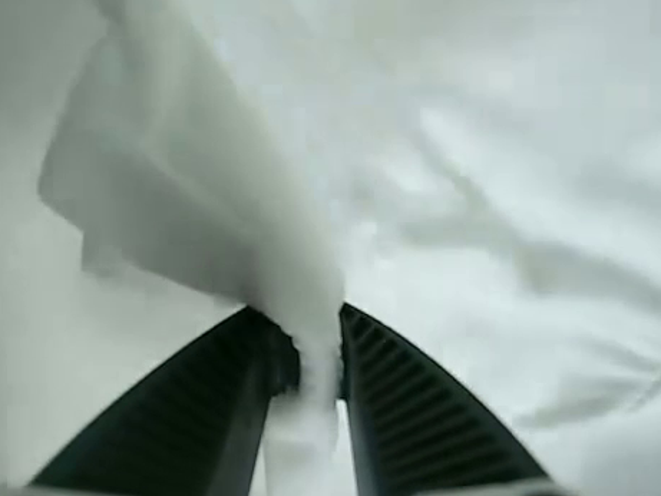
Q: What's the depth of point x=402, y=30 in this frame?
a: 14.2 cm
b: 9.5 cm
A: a
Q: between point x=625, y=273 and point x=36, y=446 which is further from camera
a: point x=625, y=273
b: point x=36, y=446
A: b
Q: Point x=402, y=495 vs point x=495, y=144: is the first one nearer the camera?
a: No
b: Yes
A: b
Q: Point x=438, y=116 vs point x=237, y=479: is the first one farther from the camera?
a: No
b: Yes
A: b
